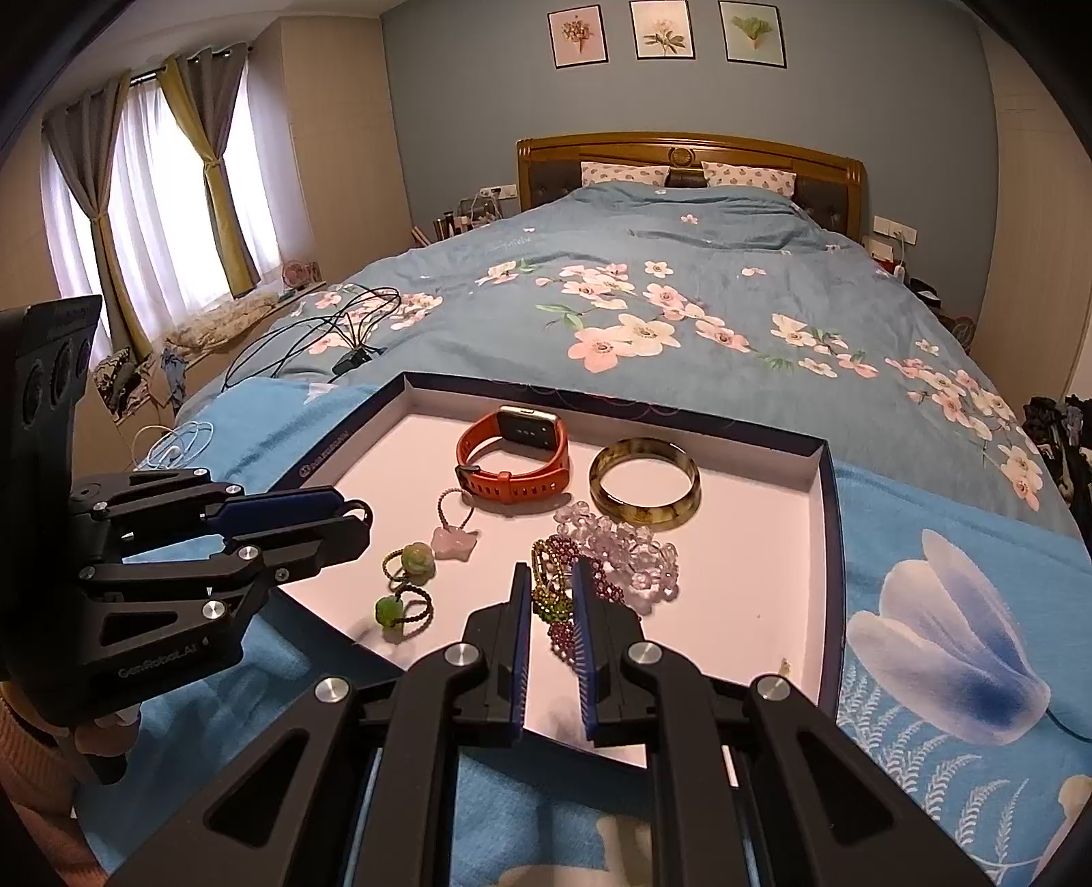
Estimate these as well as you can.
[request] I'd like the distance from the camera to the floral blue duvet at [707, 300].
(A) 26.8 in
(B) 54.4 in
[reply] A
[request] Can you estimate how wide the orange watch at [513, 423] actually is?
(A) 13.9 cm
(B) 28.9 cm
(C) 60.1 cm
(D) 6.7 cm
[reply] D
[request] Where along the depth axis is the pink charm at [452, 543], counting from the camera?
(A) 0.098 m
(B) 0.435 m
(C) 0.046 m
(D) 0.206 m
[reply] D
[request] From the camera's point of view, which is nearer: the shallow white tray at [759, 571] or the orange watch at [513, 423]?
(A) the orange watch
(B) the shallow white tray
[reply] B
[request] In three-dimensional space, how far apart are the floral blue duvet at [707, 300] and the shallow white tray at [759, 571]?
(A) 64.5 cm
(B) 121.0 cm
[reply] A
